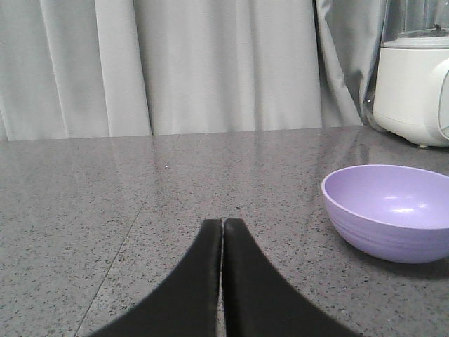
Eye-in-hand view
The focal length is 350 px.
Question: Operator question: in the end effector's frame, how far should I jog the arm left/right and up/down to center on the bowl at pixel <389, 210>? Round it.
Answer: To line the gripper up with the bowl at pixel <389, 210> in its own frame, it should move 18 cm to the right and 11 cm down.

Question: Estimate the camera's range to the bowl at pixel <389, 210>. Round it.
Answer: From where the picture was taken, the bowl at pixel <389, 210> is about 36 cm away.

